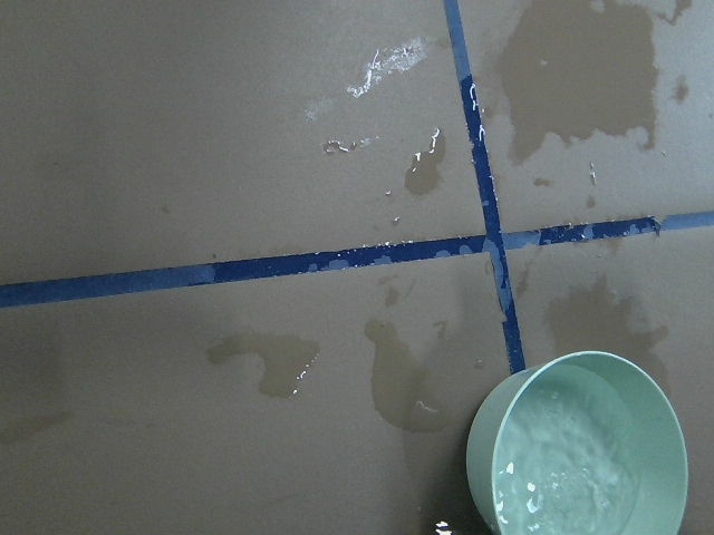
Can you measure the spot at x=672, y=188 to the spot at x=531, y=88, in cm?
Around 12 cm.
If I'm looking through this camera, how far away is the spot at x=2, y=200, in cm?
Around 23 cm.
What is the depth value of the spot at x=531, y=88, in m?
Around 0.33 m.
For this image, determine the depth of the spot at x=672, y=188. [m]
Around 0.35 m.
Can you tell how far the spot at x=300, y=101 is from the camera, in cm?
Around 28 cm.
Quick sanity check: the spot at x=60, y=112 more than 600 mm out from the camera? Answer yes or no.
No.
